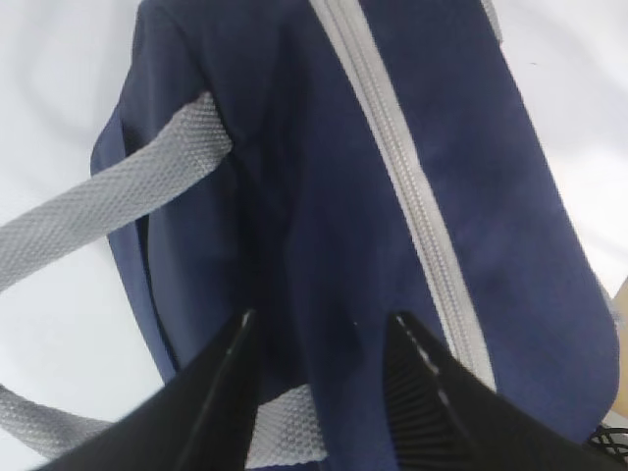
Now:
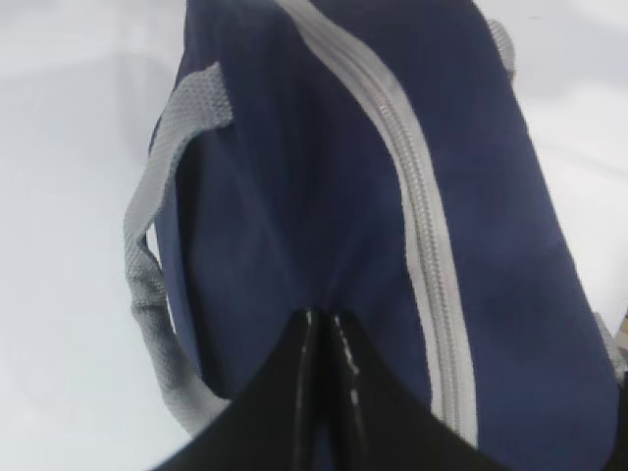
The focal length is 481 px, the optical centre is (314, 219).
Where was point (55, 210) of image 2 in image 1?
[0, 163]
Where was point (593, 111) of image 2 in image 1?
[571, 158]
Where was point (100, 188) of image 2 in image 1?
[56, 148]
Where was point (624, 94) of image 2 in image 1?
[602, 147]
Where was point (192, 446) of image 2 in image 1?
on the gripper
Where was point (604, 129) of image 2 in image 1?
[579, 177]
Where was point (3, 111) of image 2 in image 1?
out of view
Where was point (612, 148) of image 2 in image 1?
[584, 198]
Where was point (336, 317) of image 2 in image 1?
on the gripper
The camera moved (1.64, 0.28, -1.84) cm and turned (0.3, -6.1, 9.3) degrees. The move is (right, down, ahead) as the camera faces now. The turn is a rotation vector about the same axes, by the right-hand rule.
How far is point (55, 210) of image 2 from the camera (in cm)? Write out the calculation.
In image 1: (0, 163)
Lens distortion: small
Corrected for the turn = (0, 163) rotated by (-0.3, 6.1, -9.3) degrees = (64, 213)
Parallax in x = 64 - 55 = 9 px, too small to triangulate
Depth by eye ≈ 36.5 cm
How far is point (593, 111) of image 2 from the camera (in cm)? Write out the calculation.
In image 1: (571, 158)
Lens distortion: small
Corrected for the turn = (571, 158) rotated by (-0.3, 6.1, -9.3) degrees = (626, 109)
Parallax in x = 626 - 593 = 33 px
Pixels from centre = 626 - 314 = 312 px
Depth = (focal length · move right - pixels from centre · move ahead) / parallax = (481 · 1.64 - 312 · (-1.84)) / 33 = (788.84 - (-574.08)) / 33 = 1362.92 / 33 = 41.3 cm
